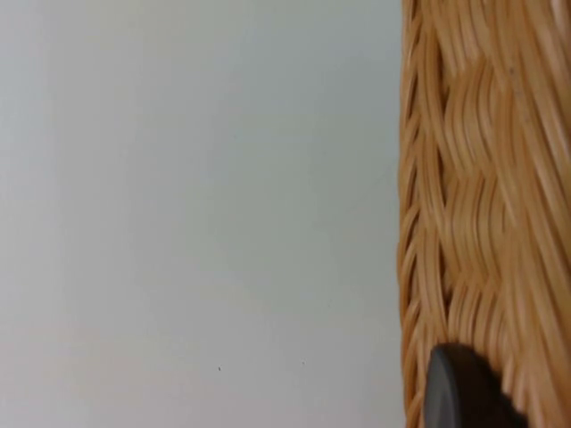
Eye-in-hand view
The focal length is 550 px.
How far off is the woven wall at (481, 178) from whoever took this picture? 10.2 centimetres, roughly.
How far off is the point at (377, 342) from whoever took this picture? 24.8 centimetres, roughly.
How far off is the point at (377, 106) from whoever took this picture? 27.2 centimetres, roughly.
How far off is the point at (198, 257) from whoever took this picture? 23.4 centimetres, roughly.
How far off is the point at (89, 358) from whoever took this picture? 21.5 centimetres, roughly.
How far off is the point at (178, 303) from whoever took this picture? 22.8 centimetres, roughly.
